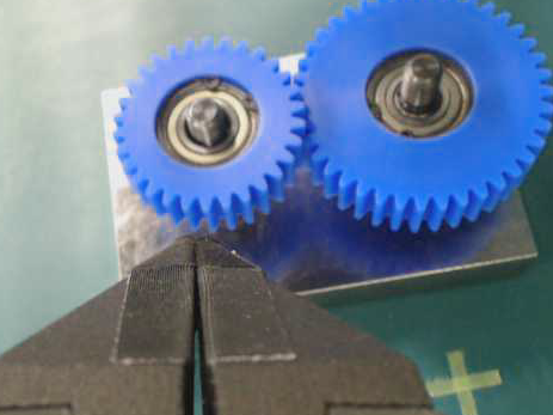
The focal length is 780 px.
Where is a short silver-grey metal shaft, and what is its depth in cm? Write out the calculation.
Position in the image: (422, 77)
Endpoints: (416, 112), (424, 53)
Apparent size = √((424 - 416)² + (112 - 53)²) = 60 px
Real size ≈ 1.9 cm
Distance from the camera = focal length × real size / apparent size = 780 × 1.9 / 60 = 24.7 cm
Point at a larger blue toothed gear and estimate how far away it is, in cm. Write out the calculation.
Position in the image: (398, 178)
Endpoints: (312, 126), (551, 86)
Apparent size = √((551 - 312)² + (126 - 86)²) = 242 px
Real size ≈ 7.5 cm
Distance from the camera = focal length × real size / apparent size = 780 × 7.5 / 242 = 24.2 cm
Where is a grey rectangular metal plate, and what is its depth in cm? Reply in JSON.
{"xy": [309, 244], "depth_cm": 28.0}
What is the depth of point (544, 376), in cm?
27.3
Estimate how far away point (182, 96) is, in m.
0.25
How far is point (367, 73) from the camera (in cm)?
25.5
